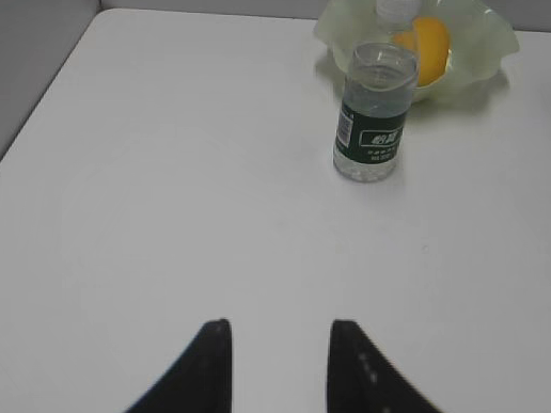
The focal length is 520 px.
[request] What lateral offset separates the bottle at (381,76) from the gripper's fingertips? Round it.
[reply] Right 9 cm.
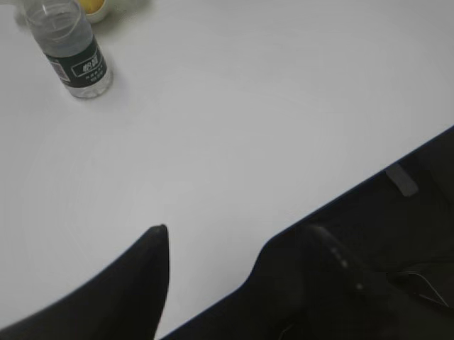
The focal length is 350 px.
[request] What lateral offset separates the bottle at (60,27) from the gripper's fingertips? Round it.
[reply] Left 17 cm.
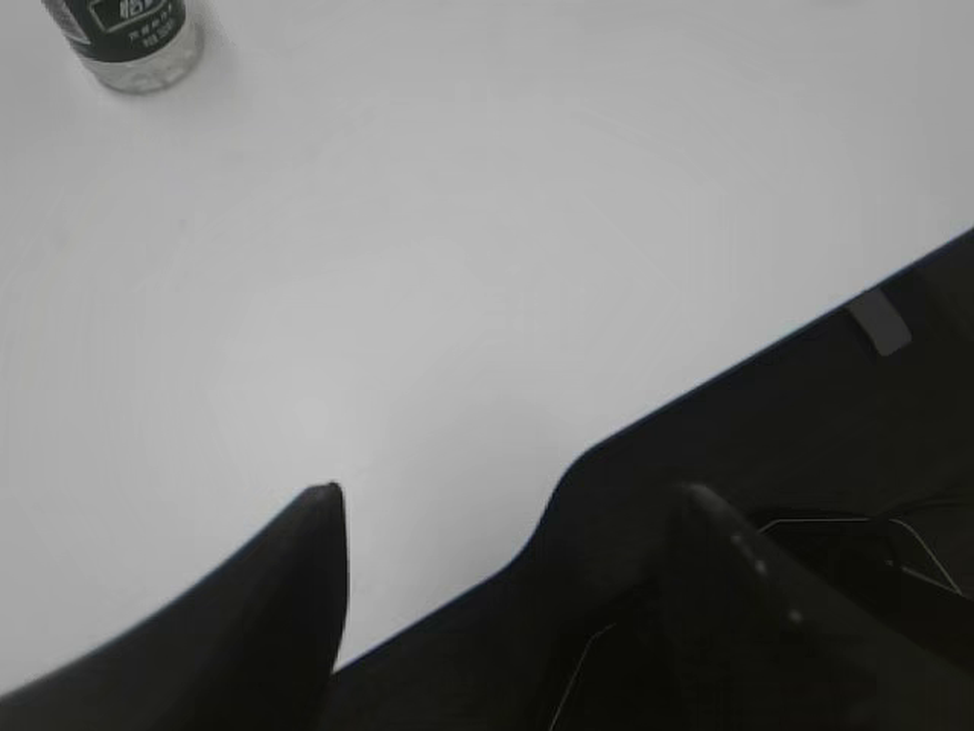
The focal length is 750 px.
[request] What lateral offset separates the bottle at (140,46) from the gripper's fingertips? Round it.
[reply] Left 17 cm.
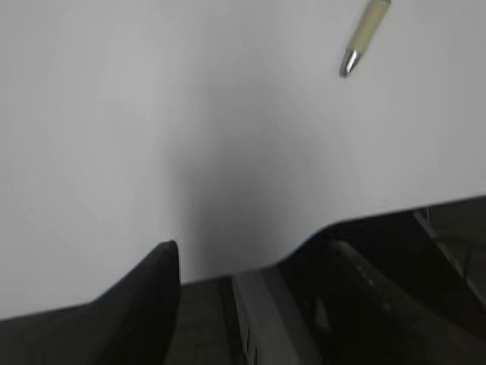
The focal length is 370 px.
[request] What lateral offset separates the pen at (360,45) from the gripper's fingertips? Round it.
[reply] Right 7 cm.
